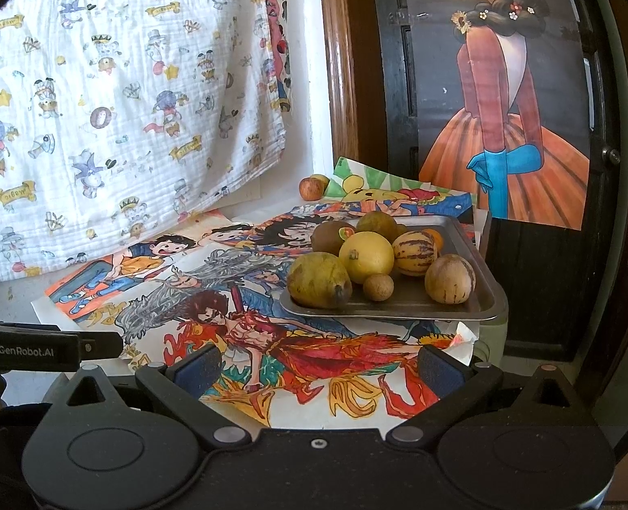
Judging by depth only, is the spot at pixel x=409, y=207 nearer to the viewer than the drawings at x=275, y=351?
no
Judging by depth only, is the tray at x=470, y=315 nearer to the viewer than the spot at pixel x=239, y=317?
yes
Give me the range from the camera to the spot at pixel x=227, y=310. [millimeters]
About 268 millimeters from the camera.
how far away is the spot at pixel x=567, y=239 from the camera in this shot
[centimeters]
Roughly 76.3 centimeters from the viewpoint.
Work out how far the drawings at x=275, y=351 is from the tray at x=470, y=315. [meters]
Looks like 0.163 meters.
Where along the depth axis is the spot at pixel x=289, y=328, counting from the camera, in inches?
The camera is 10.0 inches from the spot at pixel x=289, y=328.
